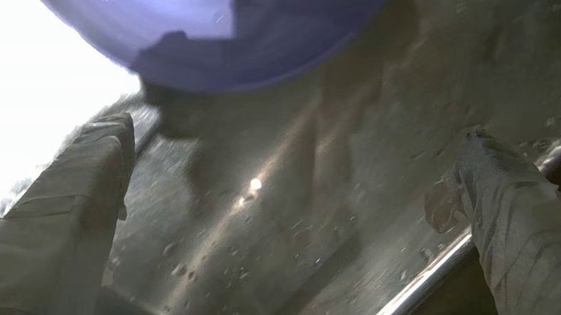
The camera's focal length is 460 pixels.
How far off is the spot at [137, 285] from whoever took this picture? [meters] Around 0.29 m.
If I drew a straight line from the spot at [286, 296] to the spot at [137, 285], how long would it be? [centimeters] The distance is about 10 cm.
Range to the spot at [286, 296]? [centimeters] Its depth is about 32 cm.
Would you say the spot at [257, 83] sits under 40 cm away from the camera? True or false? True.
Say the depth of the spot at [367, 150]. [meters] Depth: 0.30 m.
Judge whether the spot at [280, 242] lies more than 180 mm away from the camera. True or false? True.
